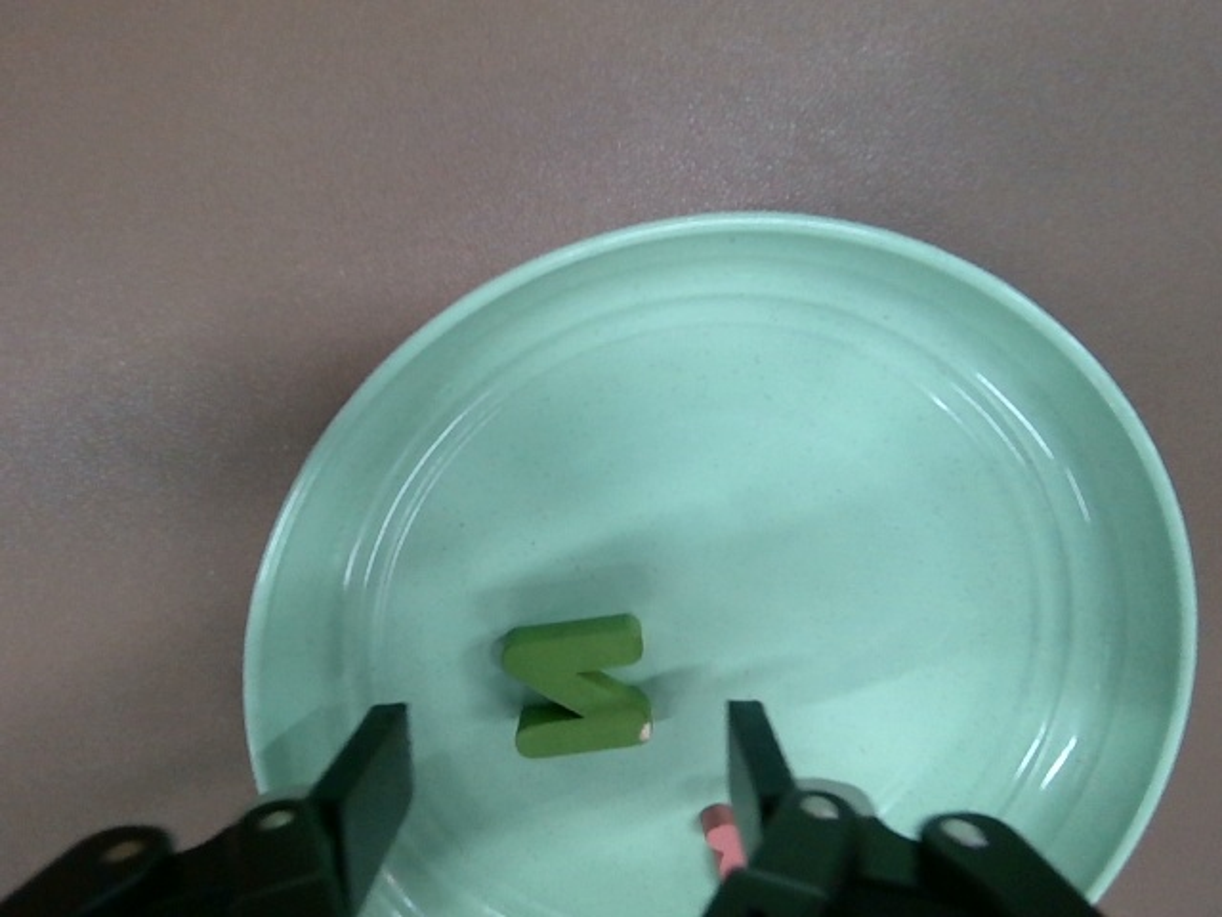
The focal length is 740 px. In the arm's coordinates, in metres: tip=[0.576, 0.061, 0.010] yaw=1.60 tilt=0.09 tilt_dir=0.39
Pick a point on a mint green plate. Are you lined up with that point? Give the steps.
Mint green plate: at (1068, 480)
Spot straight below the gripper: (567, 720)
Error right in the picture ≈ 0.109 m
Error up in the picture ≈ 0.054 m
Picture right, in the arm's axes = (cos(yaw), sin(yaw)) = (cos(1.60), sin(1.60)) = (-0.029, 1.000)
Picture up, in the arm's axes = (-sin(yaw), cos(yaw)) = (-1.000, -0.029)
Move = error right × picture right + error up × picture up = 0.109 × (-0.029, 1.000) + 0.054 × (-1.000, -0.029) = (-0.057, 0.107) m
New position = tip + move = (0.576, 0.061) + (-0.057, 0.107) = (0.519, 0.168) m
Distance to move = √((-0.057)² + 0.107²) = 0.121 m
Lined up (within 0.02 m)? 0.121 ≥ 0.02, so no
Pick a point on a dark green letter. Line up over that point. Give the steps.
Dark green letter: at (579, 686)
Spot straight below the gripper: (567, 720)
Error right in the picture ≈ 0.003 m
Error up in the picture ≈ 0.008 m
Picture right, in the arm's axes = (cos(yaw), sin(yaw)) = (cos(1.60), sin(1.60)) = (-0.029, 1.000)
Picture up, in the arm's axes = (-sin(yaw), cos(yaw)) = (-1.000, -0.029)
Move = error right × picture right + error up × picture up = 0.003 × (-0.029, 1.000) + 0.008 × (-1.000, -0.029) = (-0.008, 0.003) m
New position = tip + move = (0.576, 0.061) + (-0.008, 0.003) = (0.568, 0.064) m
Distance to move = √((-0.008)² + 0.003²) = 0.009 m
Lined up before moving (within 0.02 m)? 0.009 < 0.02, so yes
